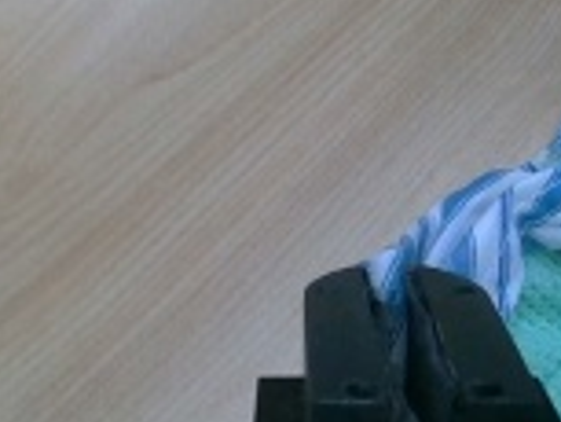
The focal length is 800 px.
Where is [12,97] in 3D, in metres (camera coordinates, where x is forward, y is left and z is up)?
(0.230, 0.075, 0.031)

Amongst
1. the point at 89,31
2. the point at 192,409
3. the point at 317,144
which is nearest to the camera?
the point at 192,409

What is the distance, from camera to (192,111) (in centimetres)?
22.4

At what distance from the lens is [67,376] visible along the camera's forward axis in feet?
0.62

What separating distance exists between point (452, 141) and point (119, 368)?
0.10 metres

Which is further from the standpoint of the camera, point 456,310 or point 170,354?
point 170,354

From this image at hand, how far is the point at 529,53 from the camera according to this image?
0.23 meters

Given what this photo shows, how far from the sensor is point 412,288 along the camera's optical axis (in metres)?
0.10

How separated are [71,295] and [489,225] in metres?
0.13

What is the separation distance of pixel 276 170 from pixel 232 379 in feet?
0.19

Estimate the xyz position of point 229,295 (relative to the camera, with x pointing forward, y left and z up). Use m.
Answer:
(0.196, 0.013, -0.021)

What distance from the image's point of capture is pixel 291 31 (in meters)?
0.23

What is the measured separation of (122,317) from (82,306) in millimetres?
11

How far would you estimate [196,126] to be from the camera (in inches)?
8.71

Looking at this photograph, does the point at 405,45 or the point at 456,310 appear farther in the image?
the point at 405,45

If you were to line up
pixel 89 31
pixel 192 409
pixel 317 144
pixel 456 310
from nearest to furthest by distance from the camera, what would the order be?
pixel 456 310 < pixel 192 409 < pixel 317 144 < pixel 89 31

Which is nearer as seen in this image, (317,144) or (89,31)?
(317,144)

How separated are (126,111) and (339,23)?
0.217 ft

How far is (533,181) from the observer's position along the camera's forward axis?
104mm

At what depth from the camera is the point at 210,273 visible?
0.20 m

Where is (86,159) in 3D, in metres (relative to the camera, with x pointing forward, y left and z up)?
(0.218, 0.052, 0.013)

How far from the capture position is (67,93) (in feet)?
0.75

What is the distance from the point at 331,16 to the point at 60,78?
8.0 cm
